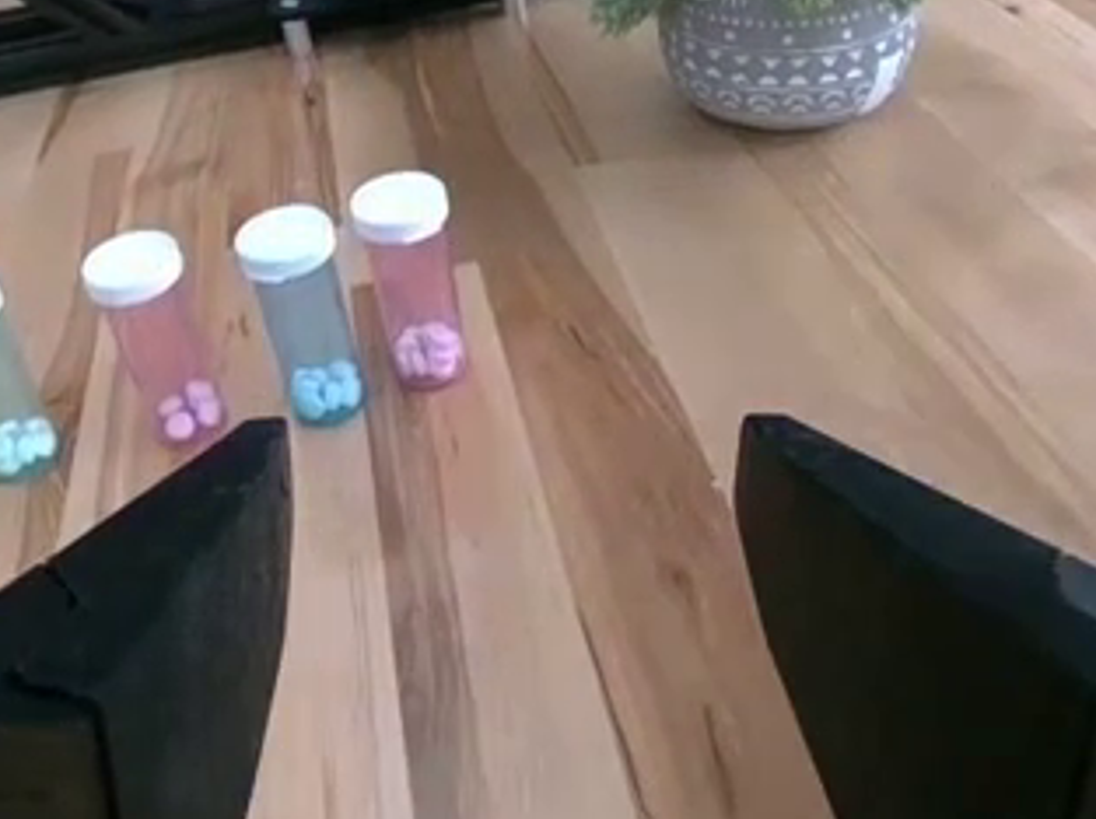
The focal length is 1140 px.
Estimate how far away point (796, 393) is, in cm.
31.2
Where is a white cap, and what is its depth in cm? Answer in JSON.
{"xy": [397, 208], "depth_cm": 30.7}
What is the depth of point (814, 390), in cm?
31.3
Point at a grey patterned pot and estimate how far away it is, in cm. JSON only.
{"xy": [779, 71], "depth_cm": 39.3}
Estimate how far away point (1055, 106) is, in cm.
41.0
